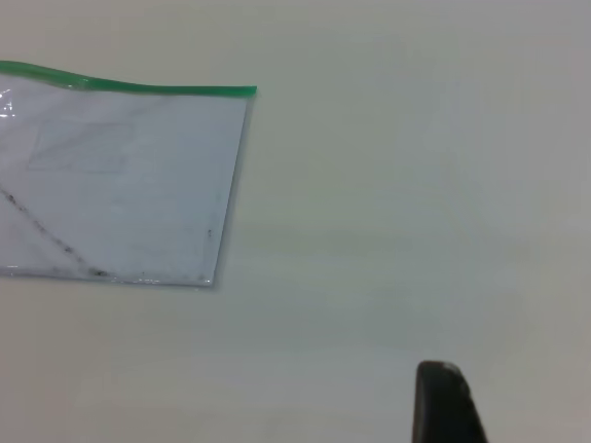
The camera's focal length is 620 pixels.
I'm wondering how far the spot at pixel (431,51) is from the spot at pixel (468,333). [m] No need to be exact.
approx. 0.32 meters

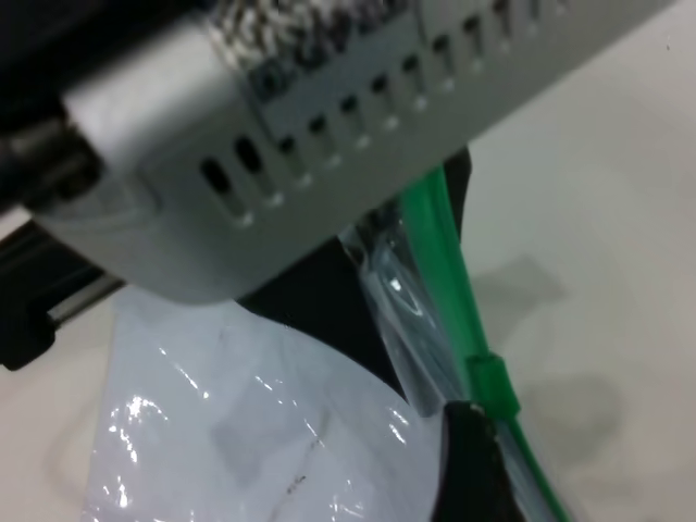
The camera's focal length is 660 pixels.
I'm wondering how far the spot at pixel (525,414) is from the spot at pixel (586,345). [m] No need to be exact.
approx. 0.04 meters

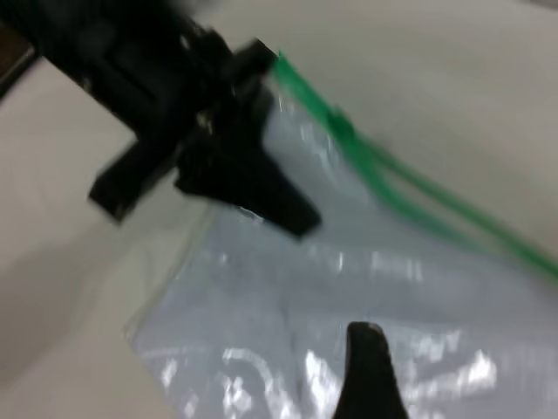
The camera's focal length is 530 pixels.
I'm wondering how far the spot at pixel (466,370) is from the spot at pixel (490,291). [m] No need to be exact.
approx. 0.05 meters

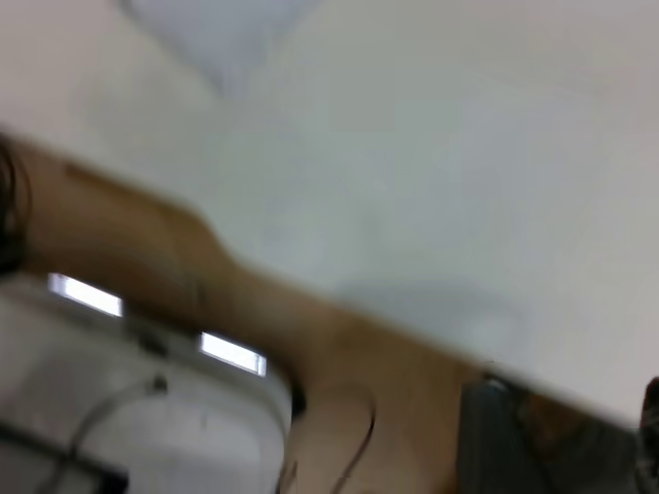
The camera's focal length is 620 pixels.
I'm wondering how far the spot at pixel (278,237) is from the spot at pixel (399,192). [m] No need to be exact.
approx. 0.10 meters

